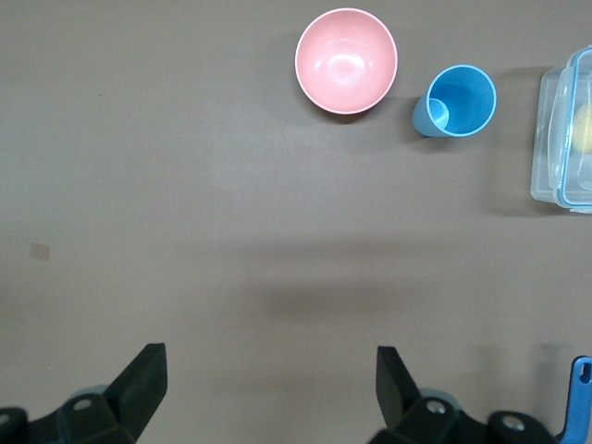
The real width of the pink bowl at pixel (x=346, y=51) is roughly 0.133 m.
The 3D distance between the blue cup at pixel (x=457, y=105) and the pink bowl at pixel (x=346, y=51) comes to 0.173 m.
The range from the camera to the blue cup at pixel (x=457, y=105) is 0.495 m.
